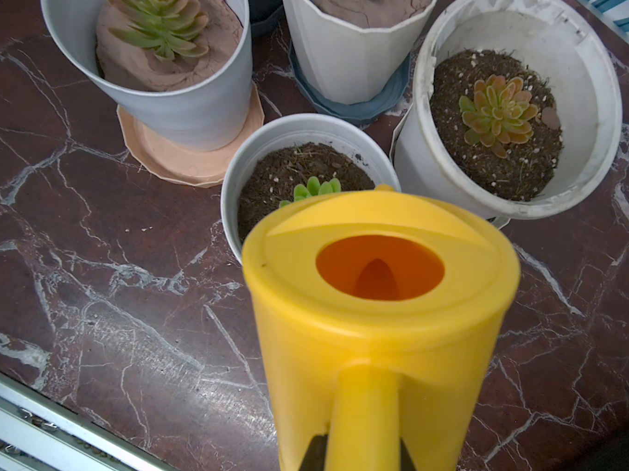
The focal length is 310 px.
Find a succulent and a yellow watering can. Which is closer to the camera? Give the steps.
Succulent: pixel (497, 114), depth ≈ 25.4 cm
Yellow watering can: pixel (339, 313), depth ≈ 7.7 cm
Compare the depths: 7.7 < 25.4
Closer: yellow watering can
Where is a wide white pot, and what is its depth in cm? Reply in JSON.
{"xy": [534, 29], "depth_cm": 25.8}
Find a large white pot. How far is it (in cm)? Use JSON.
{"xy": [293, 130], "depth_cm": 23.9}
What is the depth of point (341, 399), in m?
0.07
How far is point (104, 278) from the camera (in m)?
0.31
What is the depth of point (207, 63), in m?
0.25
